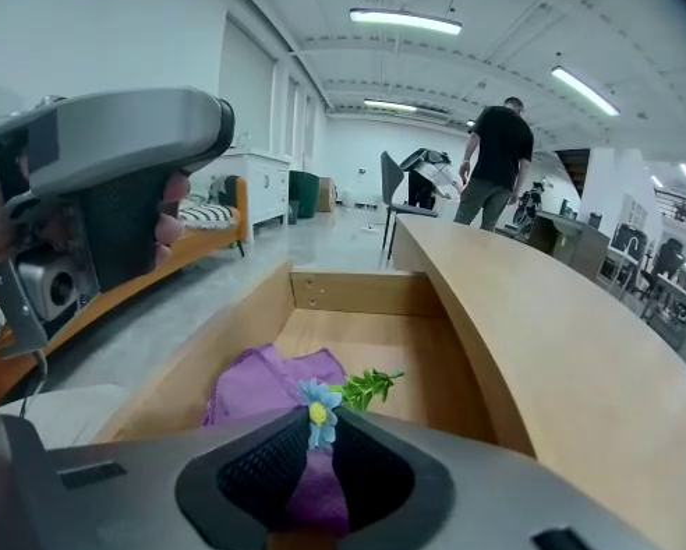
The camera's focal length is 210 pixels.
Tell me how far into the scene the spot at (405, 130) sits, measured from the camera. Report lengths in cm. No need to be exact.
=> Approx. 505 cm.
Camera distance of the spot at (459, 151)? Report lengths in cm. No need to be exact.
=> Approx. 506 cm.
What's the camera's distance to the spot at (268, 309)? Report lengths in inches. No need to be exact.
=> Approx. 10 in.
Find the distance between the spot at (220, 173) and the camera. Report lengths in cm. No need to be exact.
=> Approx. 156 cm.
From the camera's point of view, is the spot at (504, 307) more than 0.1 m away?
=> Yes.
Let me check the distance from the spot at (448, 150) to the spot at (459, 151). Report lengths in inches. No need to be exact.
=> Approx. 12 in.
